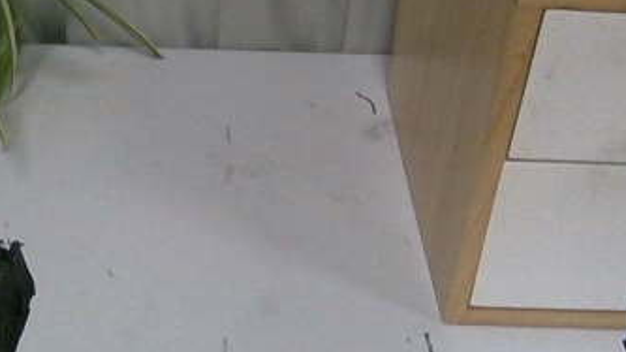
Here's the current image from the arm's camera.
In the direction the fingers point, how far is the plain white drawer at column 598, row 66 ahead of the jaws?
Answer:
Approximately 8.6 inches.
Left or right of the claw is the plain white drawer at column 598, row 66?
Answer:
Right.
